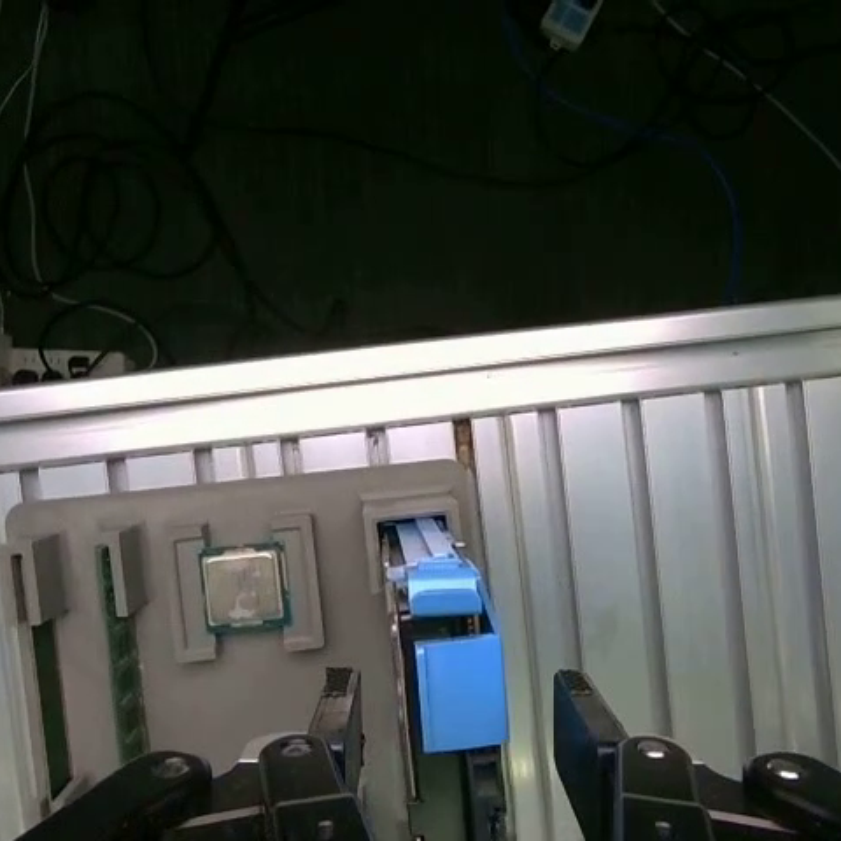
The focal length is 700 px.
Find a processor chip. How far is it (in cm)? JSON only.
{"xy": [240, 587], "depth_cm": 29.7}
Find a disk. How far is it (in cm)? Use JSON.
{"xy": [445, 656], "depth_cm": 16.2}
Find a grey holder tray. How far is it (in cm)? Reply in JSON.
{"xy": [83, 528], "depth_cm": 30.6}
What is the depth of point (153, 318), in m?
1.130
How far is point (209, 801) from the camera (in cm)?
10.5
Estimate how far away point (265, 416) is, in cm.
31.7
